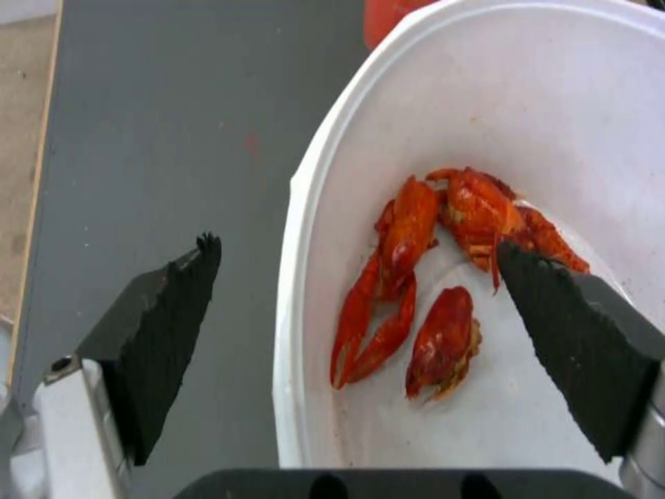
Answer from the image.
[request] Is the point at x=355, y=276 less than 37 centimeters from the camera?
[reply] yes
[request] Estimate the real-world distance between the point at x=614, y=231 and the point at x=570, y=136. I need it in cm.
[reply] roughly 4.9 centimeters
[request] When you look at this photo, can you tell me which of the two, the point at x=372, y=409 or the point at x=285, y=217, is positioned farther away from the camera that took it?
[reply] the point at x=285, y=217
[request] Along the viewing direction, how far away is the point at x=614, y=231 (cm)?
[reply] roughly 18.2 centimeters
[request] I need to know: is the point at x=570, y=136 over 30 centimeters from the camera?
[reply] no
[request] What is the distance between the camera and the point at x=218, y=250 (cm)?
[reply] roughly 11.7 centimeters
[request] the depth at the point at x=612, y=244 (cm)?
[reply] roughly 18.5 centimeters
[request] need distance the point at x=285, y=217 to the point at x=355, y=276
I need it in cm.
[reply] roughly 5.2 centimeters
